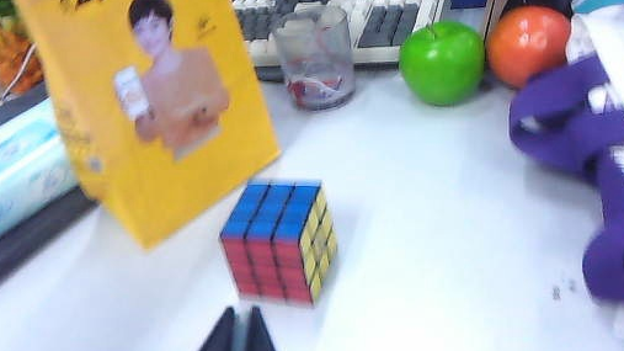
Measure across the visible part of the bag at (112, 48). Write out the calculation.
Real size ≈ 15.1 cm
Edge pixels: (44, 74), (229, 4)
Apparent size = sqrt((229 - 44)^2 + (74 - 4)^2) = 198 px
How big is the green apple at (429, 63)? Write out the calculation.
Real size ≈ 7.9 cm
Edge pixels: (399, 63), (484, 63)
Apparent size = 484 - 399 = 85 px
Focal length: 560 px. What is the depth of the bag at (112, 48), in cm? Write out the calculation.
Distance = focal length * real size / apparent size = 560 * 15.1 / 198 = 42.7 cm
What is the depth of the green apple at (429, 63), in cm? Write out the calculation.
Distance = focal length * real size / apparent size = 560 * 7.9 / 85 = 52.0 cm
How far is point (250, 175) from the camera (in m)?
0.515
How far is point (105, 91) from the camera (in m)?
0.408
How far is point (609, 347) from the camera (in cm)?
31.0
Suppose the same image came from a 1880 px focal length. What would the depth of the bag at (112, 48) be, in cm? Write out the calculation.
Distance = focal length * real size / apparent size = 1880 * 15.1 / 198 = 143.4 cm
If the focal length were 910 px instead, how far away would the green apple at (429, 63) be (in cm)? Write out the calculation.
Distance = focal length * real size / apparent size = 910 * 7.9 / 85 = 84.6 cm
